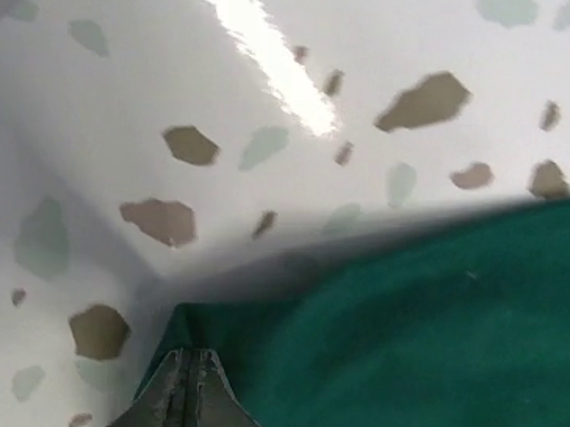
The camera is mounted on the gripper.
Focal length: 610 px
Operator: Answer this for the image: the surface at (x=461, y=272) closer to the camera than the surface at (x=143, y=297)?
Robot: no
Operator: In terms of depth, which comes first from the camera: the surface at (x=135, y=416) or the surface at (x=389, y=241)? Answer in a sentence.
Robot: The nearer to the camera, of the surface at (x=135, y=416) and the surface at (x=389, y=241), is the surface at (x=135, y=416).
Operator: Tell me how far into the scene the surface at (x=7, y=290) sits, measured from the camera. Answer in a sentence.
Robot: The estimated depth of the surface at (x=7, y=290) from the camera is 5.4 inches.
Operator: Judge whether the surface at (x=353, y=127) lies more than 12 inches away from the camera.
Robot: no
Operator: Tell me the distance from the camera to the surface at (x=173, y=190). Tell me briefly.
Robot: The depth of the surface at (x=173, y=190) is 5.5 inches.
